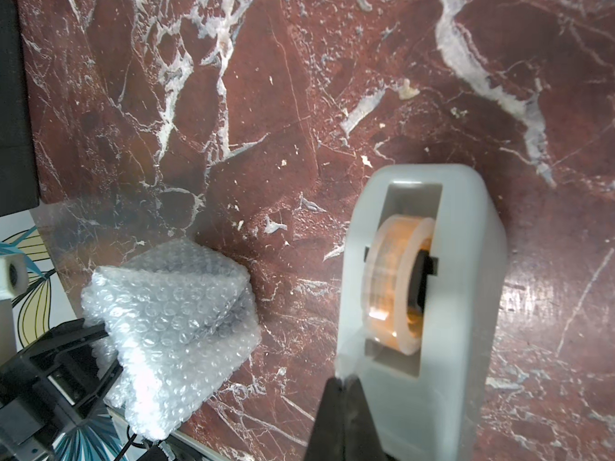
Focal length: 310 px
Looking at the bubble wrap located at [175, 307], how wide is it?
0.137 m

